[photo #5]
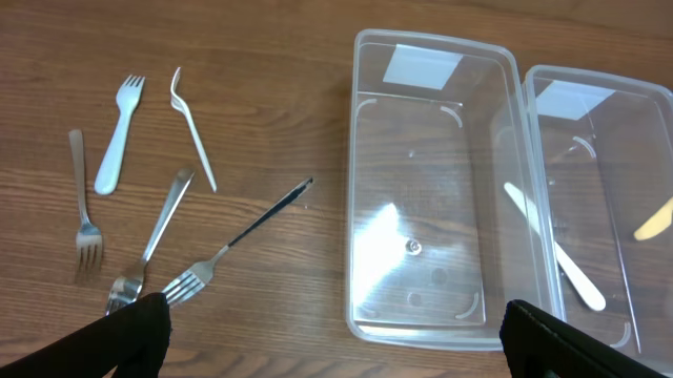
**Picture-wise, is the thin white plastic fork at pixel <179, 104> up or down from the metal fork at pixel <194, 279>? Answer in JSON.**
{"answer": "up"}

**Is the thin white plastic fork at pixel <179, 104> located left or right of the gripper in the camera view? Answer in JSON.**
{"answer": "left"}

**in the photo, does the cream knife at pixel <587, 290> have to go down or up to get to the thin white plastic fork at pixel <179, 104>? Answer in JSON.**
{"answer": "up"}

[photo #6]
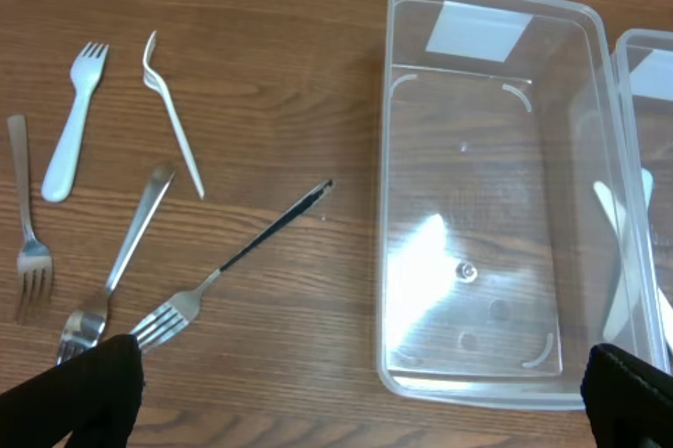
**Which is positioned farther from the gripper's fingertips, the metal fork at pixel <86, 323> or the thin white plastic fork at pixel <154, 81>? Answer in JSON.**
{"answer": "thin white plastic fork"}

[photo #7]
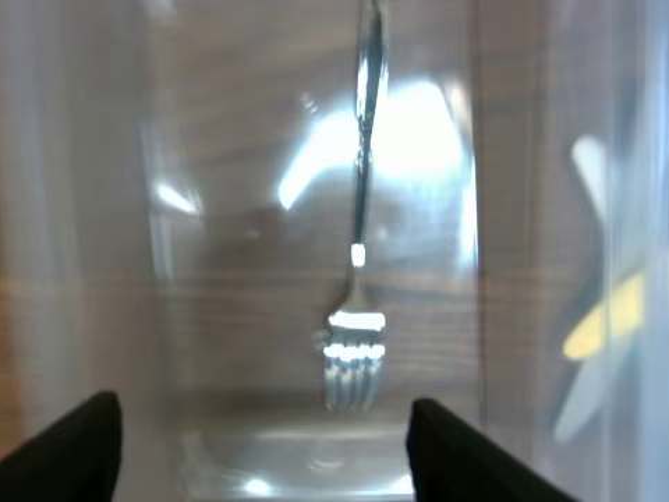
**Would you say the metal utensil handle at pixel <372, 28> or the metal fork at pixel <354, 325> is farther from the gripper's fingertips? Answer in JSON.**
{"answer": "metal utensil handle"}

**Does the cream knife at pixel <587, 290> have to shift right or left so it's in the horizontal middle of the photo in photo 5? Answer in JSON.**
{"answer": "left"}

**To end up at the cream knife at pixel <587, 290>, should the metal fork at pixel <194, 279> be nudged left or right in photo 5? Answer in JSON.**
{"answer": "right"}

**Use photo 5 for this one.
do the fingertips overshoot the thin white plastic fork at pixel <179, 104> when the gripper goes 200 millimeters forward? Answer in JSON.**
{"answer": false}

